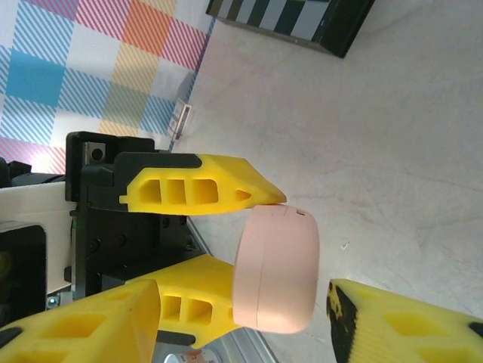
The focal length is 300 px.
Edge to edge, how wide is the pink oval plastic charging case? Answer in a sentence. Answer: The span of the pink oval plastic charging case from edge to edge is 1.1 in.
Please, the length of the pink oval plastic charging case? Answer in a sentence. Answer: In the real world, the longest dimension of the pink oval plastic charging case is about 1.8 in.
